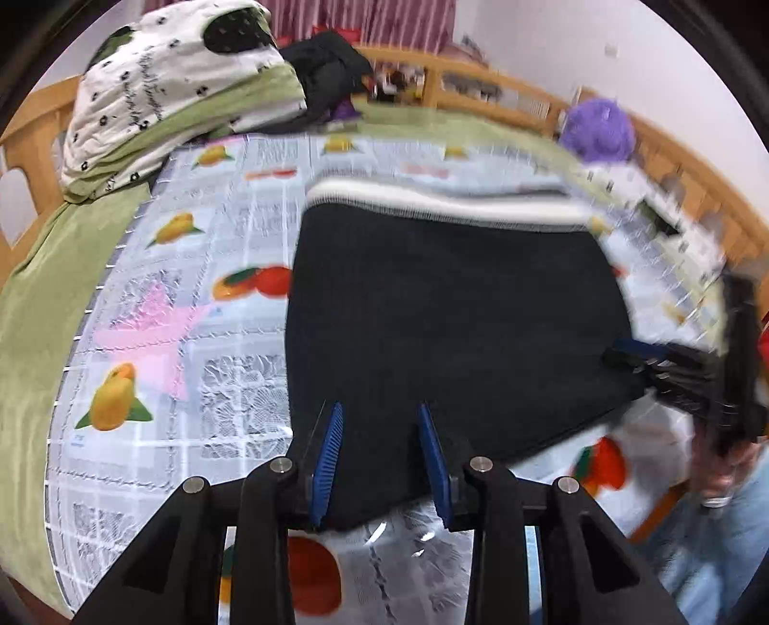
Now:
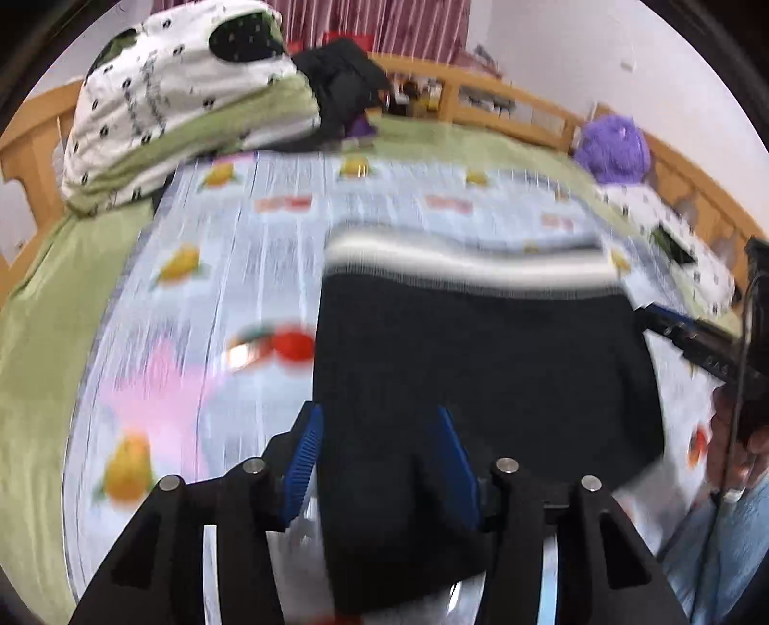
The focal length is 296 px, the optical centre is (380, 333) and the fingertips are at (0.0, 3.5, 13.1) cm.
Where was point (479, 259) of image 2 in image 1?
[447, 197]
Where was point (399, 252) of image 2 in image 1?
[371, 189]
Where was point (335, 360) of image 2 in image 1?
[310, 280]
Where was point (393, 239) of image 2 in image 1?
[367, 181]
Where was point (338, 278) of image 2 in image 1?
[315, 209]
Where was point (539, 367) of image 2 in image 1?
[507, 292]
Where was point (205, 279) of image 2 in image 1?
[197, 236]
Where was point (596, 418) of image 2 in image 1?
[570, 344]
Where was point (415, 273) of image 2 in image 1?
[384, 203]
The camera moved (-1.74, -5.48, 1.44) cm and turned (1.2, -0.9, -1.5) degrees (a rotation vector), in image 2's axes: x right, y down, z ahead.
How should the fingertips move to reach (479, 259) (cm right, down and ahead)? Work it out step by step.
Same point in image 1: (447, 197)
Lens distortion: too large to triangulate
Depth ≈ 26.5 cm
Right of the camera ≈ 9.4 cm
Down from the camera ≈ -7.1 cm
From the fingertips = (right, down, depth) - fingertips = (9.4, -7.1, 26.5) - (0.0, 3.5, 13.1) = (9.4, -10.6, 13.4) cm
Would closing now pinch that exact spot? no
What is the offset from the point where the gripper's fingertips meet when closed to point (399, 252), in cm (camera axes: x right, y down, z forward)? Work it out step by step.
Same point in image 1: (371, 189)
Lens distortion: too large to triangulate
Depth ≈ 26.0 cm
Right of the camera ≈ 1.7 cm
Down from the camera ≈ -7.3 cm
From the fingertips = (right, down, depth) - fingertips = (1.7, -7.3, 26.0) - (0.0, 3.5, 13.1) = (1.7, -10.8, 12.9) cm
Would closing now pinch that exact spot? no
